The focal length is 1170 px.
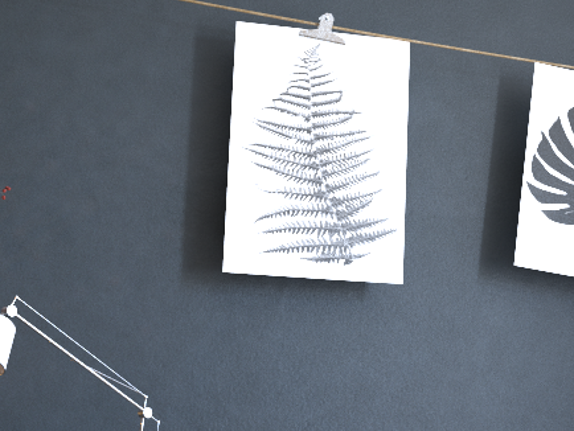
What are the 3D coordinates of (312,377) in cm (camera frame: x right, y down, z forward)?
(7, 41, 298)

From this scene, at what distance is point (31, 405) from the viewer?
281 centimetres

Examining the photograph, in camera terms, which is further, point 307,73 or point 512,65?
point 512,65

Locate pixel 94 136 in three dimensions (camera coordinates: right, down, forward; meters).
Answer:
(-0.49, -0.20, 3.02)

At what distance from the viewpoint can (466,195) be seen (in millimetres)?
3197

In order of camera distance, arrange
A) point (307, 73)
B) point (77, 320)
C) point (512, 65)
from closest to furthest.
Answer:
1. point (77, 320)
2. point (307, 73)
3. point (512, 65)

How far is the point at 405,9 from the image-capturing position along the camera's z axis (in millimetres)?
3296

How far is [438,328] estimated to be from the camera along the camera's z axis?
10.1 ft

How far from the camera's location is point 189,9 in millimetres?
3158

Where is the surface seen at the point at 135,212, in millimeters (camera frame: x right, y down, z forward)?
(-383, -7, 2988)

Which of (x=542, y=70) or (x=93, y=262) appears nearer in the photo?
(x=93, y=262)

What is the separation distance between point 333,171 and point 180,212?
1.33ft

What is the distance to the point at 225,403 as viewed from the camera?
2911 mm

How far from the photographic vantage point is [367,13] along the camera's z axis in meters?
3.27

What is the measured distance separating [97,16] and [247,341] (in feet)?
3.04

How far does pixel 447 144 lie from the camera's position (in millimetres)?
3223

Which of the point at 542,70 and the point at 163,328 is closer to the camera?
the point at 163,328

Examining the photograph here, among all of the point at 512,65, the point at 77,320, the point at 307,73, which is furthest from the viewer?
the point at 512,65

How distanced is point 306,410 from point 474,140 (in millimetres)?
886

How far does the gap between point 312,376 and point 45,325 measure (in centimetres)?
68

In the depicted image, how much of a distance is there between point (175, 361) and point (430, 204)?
0.81m

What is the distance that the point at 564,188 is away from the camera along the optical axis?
10.3 ft

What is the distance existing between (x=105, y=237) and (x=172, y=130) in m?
0.34
